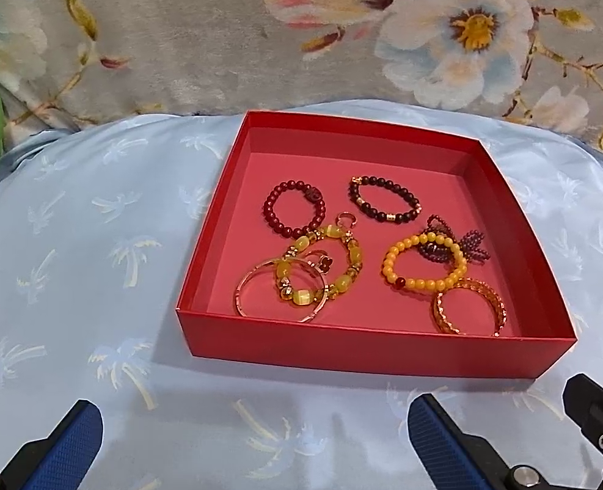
Prompt: Let me know how far beyond the shallow red box at (366, 349) the grey floral blanket at (189, 15) sits along the viewing direction. Roughly is fine. Answer in a sentence.
Response: The grey floral blanket at (189, 15) is farther from the camera than the shallow red box at (366, 349) by 17 cm.

Prompt: Let me know how far beyond pixel (400, 469) pixel (444, 388) sits along the viewing direction. Roughly is fine. Answer in a sentence.
Response: Pixel (444, 388) is farther from the camera than pixel (400, 469) by 4 cm.

Prompt: Let me know how far beyond pixel (304, 331) pixel (354, 119) sits along the viewing direction. Roughly is fine. Answer in a sentence.
Response: Pixel (354, 119) is farther from the camera than pixel (304, 331) by 17 cm.

Prompt: Let me know how far beyond pixel (447, 476) the blue palm-print cloth at (6, 333) sits along the viewing direction. Roughly is fine. Answer in a sentence.
Response: The blue palm-print cloth at (6, 333) is farther from the camera than pixel (447, 476) by 13 cm.

